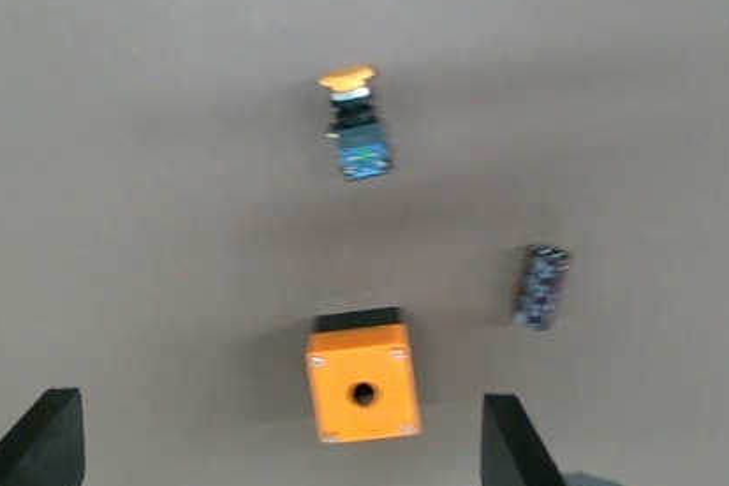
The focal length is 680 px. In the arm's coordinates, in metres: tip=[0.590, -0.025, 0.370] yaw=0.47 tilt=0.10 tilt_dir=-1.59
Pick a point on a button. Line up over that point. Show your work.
Button: pixel (358, 125)
Where the gripper would land: (337, 147)
Gap right in the picture ≈ 0.016 m
Gap up in the picture ≈ 0.016 m
Picture right, in the arm's axes = (cos(yaw), sin(yaw)) = (cos(0.47), sin(0.47)) = (0.892, 0.453)
Picture up, in the arm's axes = (-sin(yaw), cos(yaw)) = (-0.453, 0.892)
Move = gap right × picture right + gap up × picture up = 0.016 × (0.892, 0.453) + 0.016 × (-0.453, 0.892) = (0.007, 0.022) m
New position = tip + move = (0.590, -0.025) + (0.007, 0.022) = (0.597, -0.003) m
Length of the move = √(0.007² + 0.022²) = 0.023 m
Lined up to begin with (within 0.02 m)? 0.023 ≥ 0.02, so no
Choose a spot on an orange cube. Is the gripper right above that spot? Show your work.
Orange cube: pixel (365, 382)
Where the gripper would land: (337, 147)
Gap right in the picture ≈ 0.019 m
Gap up in the picture ≈ -0.180 m
Picture right, in the arm's axes = (cos(yaw), sin(yaw)) = (cos(0.47), sin(0.47)) = (0.892, 0.453)
Picture up, in the arm's axes = (-sin(yaw), cos(yaw)) = (-0.453, 0.892)
Move = gap right × picture right + gap up × picture up = 0.019 × (0.892, 0.453) + (-0.180) × (-0.453, 0.892) = (0.098, -0.152) m
New position = tip + move = (0.590, -0.025) + (0.098, -0.152) = (0.688, -0.177) m
Length of the move = √(0.098² + (-0.152)²) = 0.181 m
Lined up (within 0.02 m)? 0.181 ≥ 0.02, so no
